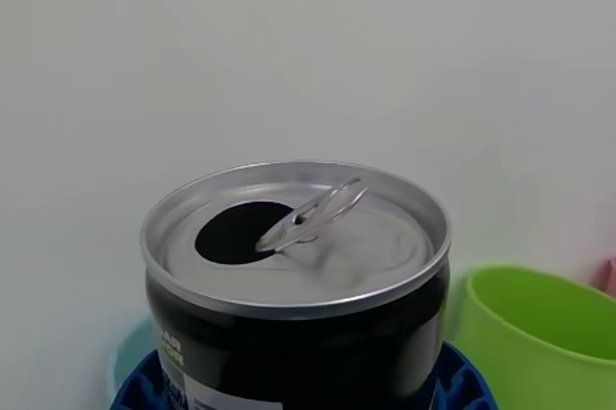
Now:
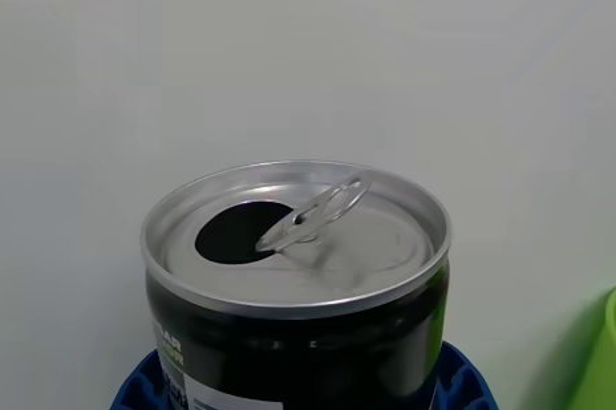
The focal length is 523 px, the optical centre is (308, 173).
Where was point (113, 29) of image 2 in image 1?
[191, 56]
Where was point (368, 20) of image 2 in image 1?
[312, 66]
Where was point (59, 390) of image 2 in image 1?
[127, 256]
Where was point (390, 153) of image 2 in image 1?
[323, 141]
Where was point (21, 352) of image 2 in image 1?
[114, 225]
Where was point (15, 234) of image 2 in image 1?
[127, 152]
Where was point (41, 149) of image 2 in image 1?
[149, 109]
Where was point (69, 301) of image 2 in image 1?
[144, 198]
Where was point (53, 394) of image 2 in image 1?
[124, 259]
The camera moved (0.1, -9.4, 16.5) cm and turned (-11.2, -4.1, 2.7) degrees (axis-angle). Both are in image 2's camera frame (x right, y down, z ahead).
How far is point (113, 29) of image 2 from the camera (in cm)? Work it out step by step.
Match in image 1: (191, 56)
Lens distortion: small
Corrected for the turn = (191, 56) rotated by (11.2, 4.1, -2.7) degrees = (215, -50)
Shift in x = 215 - 113 = 102 px
Pixels from centre = 215 - 308 = -93 px
Depth = (focal length × move right - pixels from centre × move ahead) / shift = (523 × 0.1 - (-93) × 16.5) / 102 = (52.3 - (-1534.5)) / 102 = 1586.8 / 102 = 15.6 cm
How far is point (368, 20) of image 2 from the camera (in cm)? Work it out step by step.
Match in image 1: (312, 66)
Lens distortion: small
Corrected for the turn = (312, 66) rotated by (11.2, 4.1, -2.7) degrees = (343, -48)
Shift in y = -48 - 20 = -68 px
Pixels from centre = -48 - 173 = -221 px
Depth = (focal length × move down - pixels from centre × move ahead) / shift = (523 × (-9.4) - (-221) × 16.5) / (-68) = (-4916.2 - (-3646.5)) / (-68) = -1269.7 / (-68) = 18.7 cm
